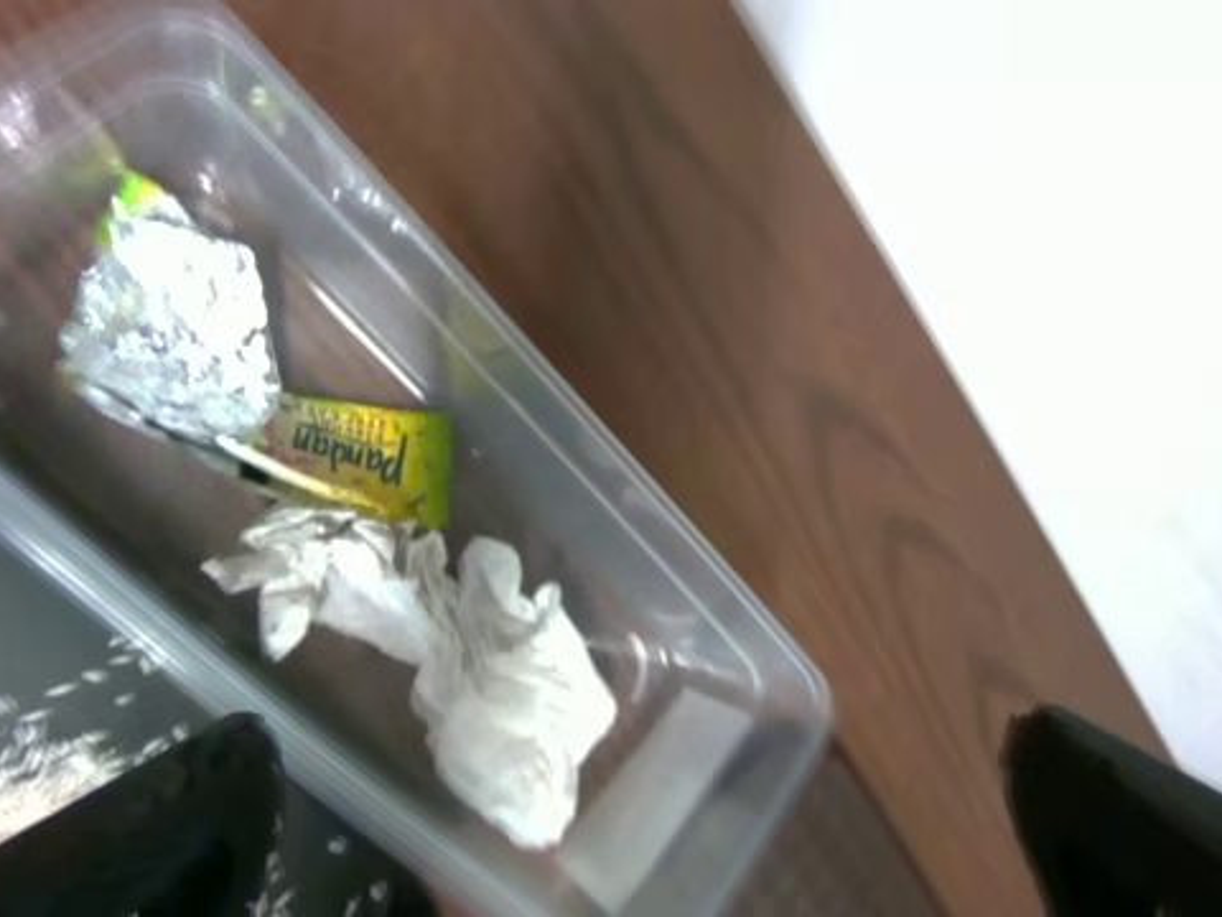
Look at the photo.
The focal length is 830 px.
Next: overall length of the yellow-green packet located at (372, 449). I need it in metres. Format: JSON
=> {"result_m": 0.066}
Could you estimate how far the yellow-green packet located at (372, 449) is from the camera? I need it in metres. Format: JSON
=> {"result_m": 0.305}
